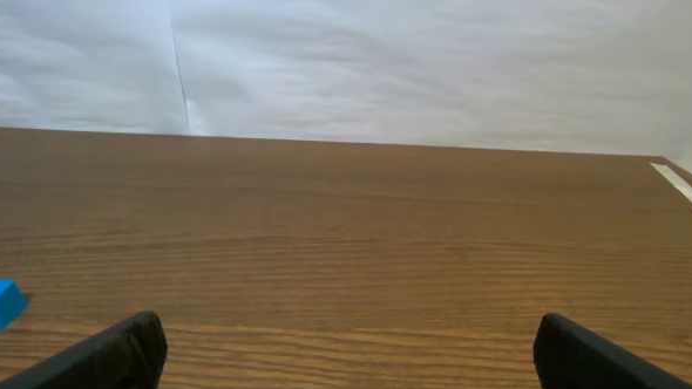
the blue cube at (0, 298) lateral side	left
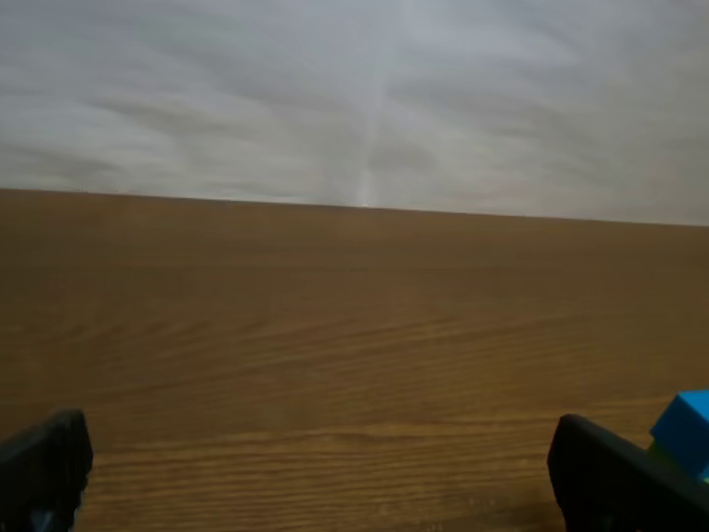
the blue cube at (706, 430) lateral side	right
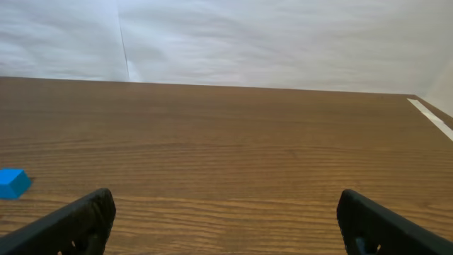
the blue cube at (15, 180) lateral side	left
